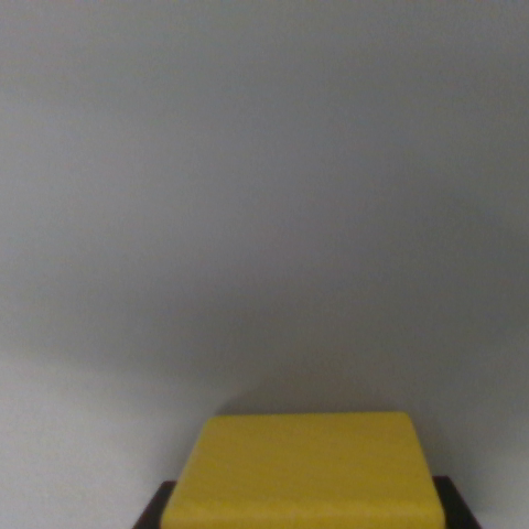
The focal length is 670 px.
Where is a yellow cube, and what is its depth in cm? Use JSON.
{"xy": [308, 471], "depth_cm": 12.0}
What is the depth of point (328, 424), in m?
0.14
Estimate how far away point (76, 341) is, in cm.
14.4
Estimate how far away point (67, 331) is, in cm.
14.4
